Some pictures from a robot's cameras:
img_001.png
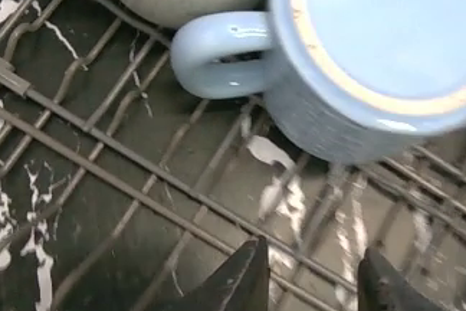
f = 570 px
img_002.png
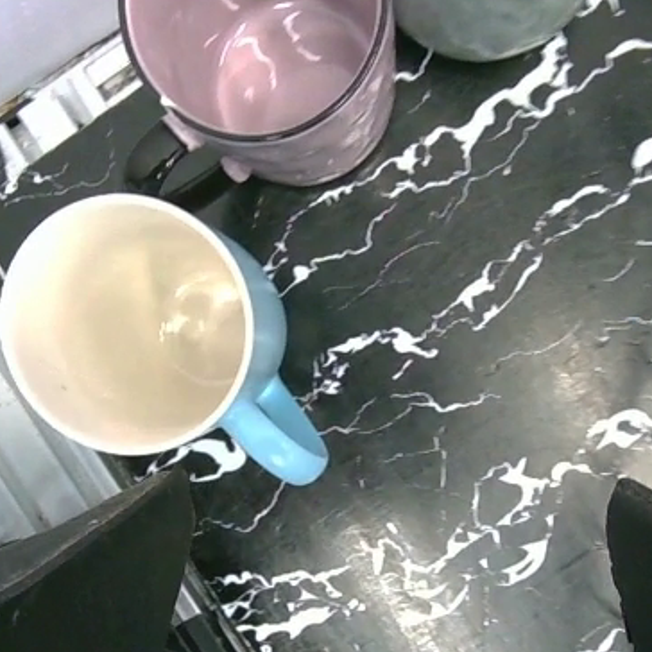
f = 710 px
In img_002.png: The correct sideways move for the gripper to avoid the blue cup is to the right.
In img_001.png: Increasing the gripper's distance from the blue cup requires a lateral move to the left.
